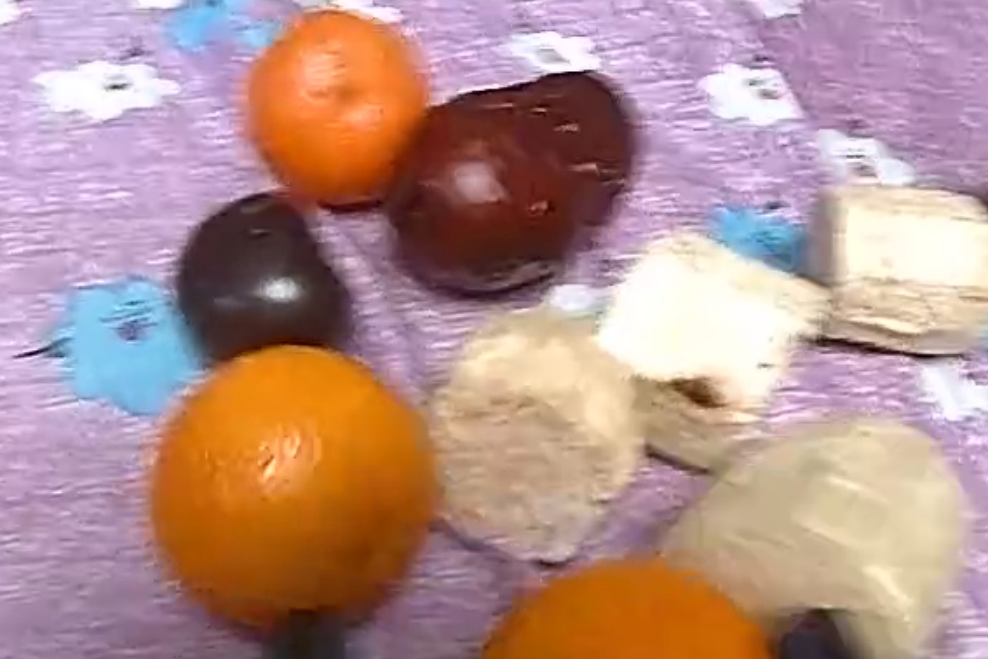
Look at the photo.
Say the dark plum is blown rightward. Does it drift toward the edge or the middle of the image?
the middle

Reading across the image the way English is read, which one comes later, the dark date or the dark plum?
the dark date

